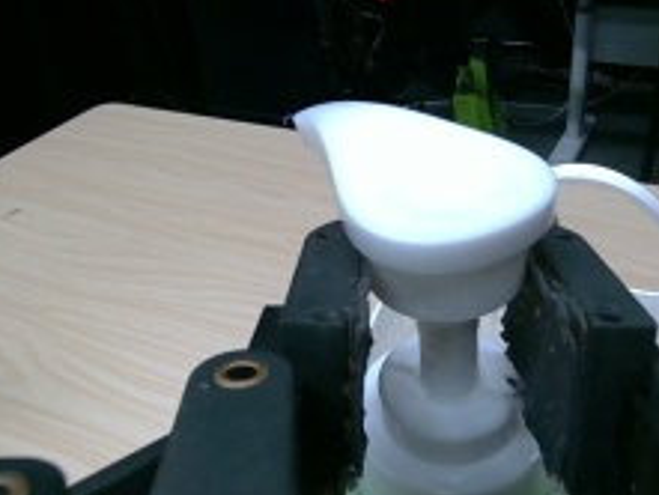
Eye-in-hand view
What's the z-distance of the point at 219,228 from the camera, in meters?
0.550 m

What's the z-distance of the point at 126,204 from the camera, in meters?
0.604 m

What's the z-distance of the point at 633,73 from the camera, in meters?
1.809 m

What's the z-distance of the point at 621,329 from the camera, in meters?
0.072 m

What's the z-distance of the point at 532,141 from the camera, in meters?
1.819 m

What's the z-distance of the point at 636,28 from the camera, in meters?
1.534 m

